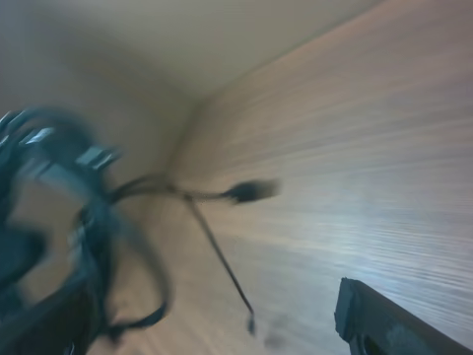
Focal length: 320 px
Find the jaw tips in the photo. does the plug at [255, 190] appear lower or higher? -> Higher
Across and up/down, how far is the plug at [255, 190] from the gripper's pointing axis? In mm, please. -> 51mm to the right and 153mm down
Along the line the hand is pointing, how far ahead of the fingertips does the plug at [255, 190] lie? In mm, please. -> About 368mm
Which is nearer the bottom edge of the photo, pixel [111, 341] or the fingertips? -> Pixel [111, 341]
